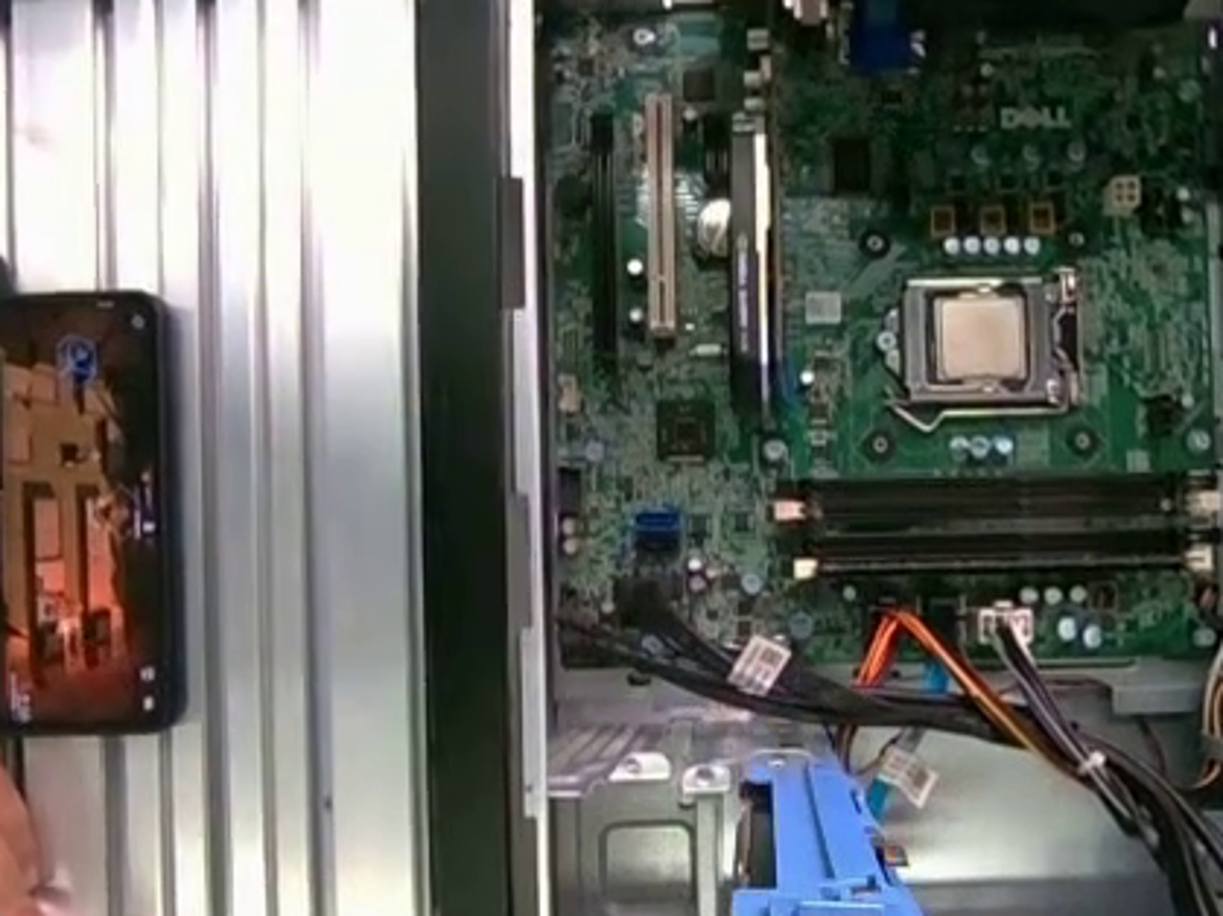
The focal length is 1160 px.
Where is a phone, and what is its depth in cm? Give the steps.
Pixel: (65, 409)
Opposite edges: (60, 296), (74, 733)
Apparent size = √((74 - 60)² + (733 - 296)²) = 437 px
Real size ≈ 16.4 cm
Depth = focal length · real size / apparent size = 1160 · 16.4 / 437 = 43.5 cm
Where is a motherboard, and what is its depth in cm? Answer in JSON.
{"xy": [882, 336], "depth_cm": 42.2}
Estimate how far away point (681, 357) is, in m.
0.425
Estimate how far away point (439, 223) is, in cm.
26.8
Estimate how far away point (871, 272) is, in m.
0.426
